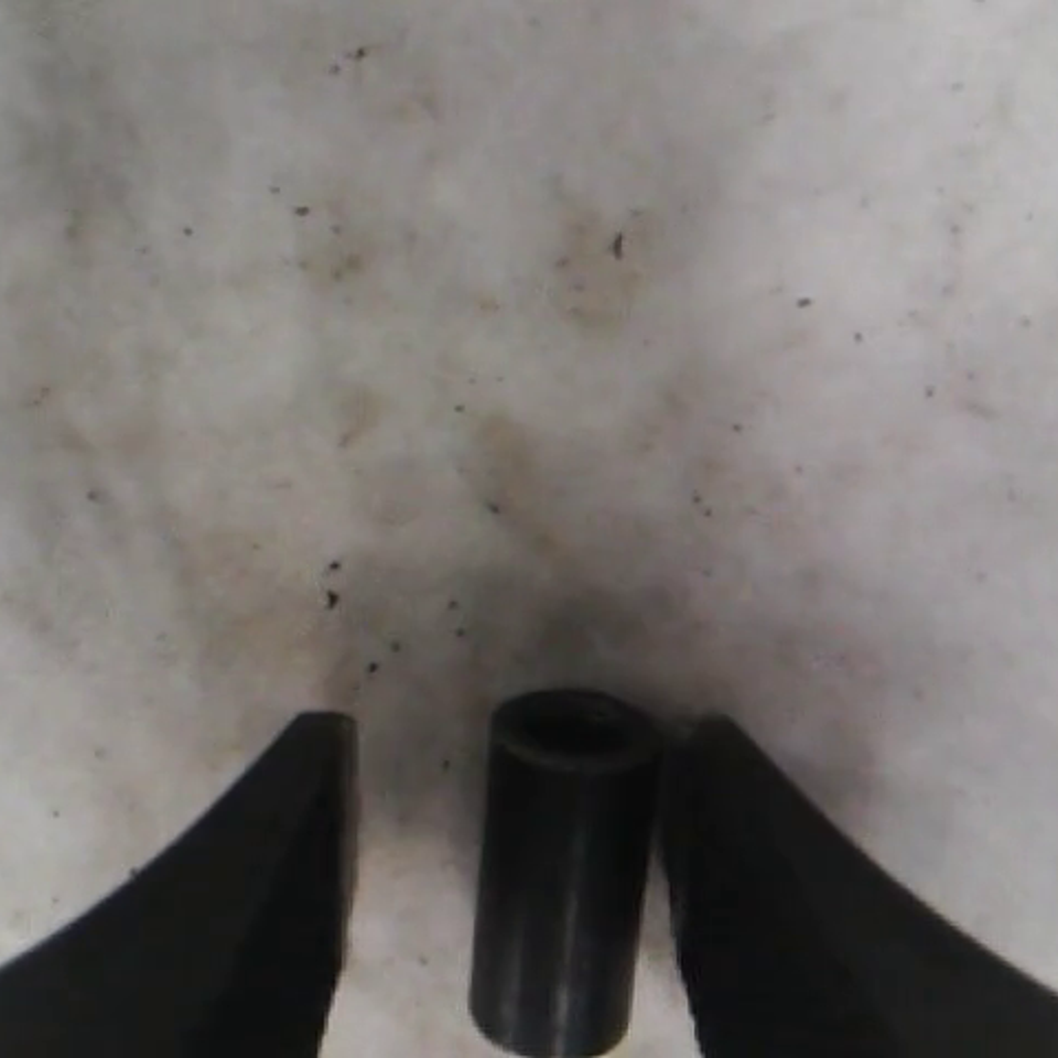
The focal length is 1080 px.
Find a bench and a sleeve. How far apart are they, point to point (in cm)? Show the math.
Bench: at (446, 329), depth ~ 11.4 cm
Sleeve: at (558, 904), depth ~ 10.9 cm
Offset in the image plane ~ 5.9 cm
Depth offset = 11.4 - 10.9 = 0.5 cm
Total distance = sqrt(offset in the image plane**2 + depth offset**2) = sqrt(5.9**2 + 0.5**2) = 5.9 cm
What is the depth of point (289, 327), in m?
0.116
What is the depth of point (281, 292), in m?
0.115
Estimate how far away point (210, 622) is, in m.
0.126
